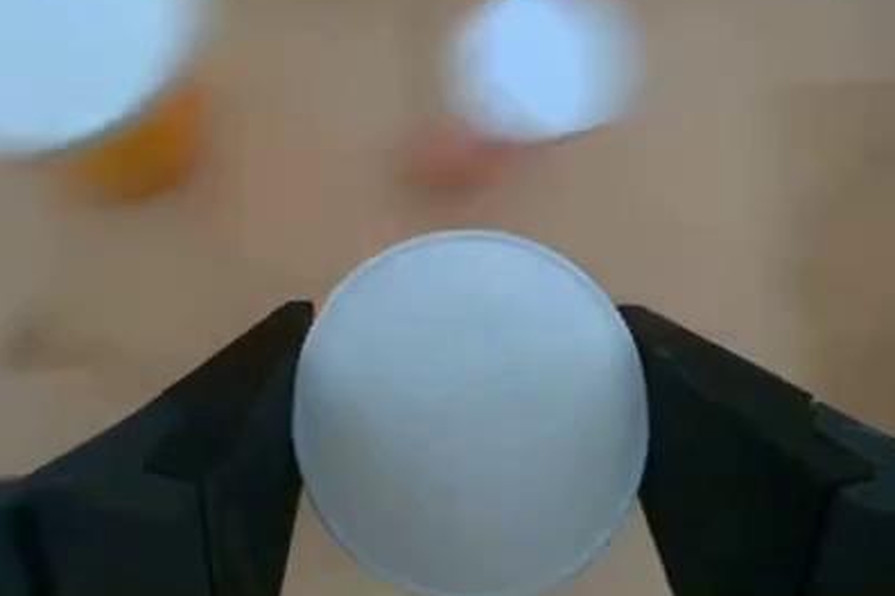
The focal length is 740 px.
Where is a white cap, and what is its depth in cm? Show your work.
Location: (471, 418)
Edge pixels: (294, 418), (645, 418)
Size in the image = 645 − 294 = 351 px
True size ≈ 4.1 cm
Distance = focal length × true size / size in the image = 740 × 4.1 / 351 = 8.6 cm
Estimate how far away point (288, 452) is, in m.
0.091
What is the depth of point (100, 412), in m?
0.158
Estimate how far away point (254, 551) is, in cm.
8.1
